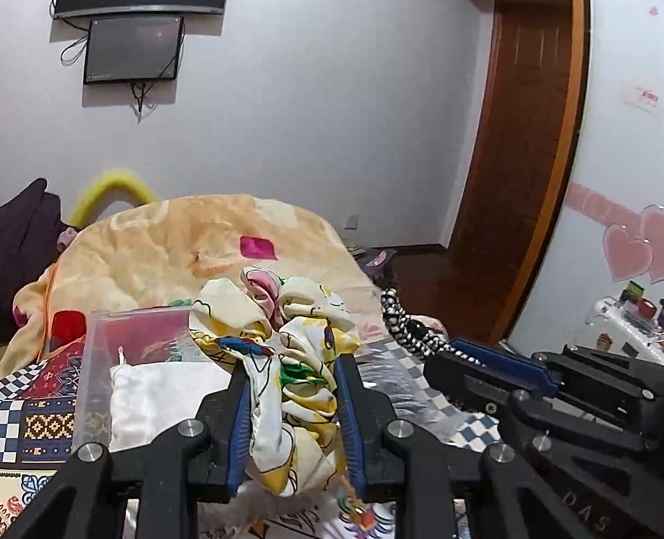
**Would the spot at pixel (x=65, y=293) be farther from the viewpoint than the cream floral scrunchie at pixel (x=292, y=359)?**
yes

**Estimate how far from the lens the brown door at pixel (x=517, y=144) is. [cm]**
About 178.2 cm from the camera.

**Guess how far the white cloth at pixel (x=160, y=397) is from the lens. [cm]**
Its depth is about 14.7 cm.

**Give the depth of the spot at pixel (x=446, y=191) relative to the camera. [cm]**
It's about 227.6 cm away.

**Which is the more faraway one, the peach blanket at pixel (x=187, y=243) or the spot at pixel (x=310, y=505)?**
The peach blanket at pixel (x=187, y=243) is the more distant one.

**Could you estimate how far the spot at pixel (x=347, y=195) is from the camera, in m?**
Its depth is about 1.874 m.

